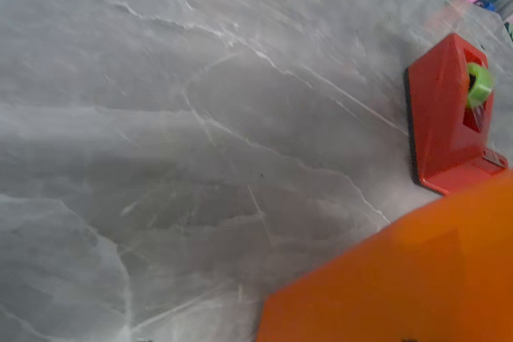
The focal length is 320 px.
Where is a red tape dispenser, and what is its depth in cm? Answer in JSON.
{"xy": [448, 78], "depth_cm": 33.6}
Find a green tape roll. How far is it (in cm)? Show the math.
Position in the image: (483, 84)
Endpoints: (480, 65), (480, 104)
Apparent size = 104 − 65 = 39 px
Real size ≈ 3.7 cm
Distance = focal length × real size ÷ apparent size = 320 × 3.7 ÷ 39 = 30.4 cm
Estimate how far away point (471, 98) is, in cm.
32.4
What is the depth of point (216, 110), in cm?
25.1
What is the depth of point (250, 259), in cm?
22.2
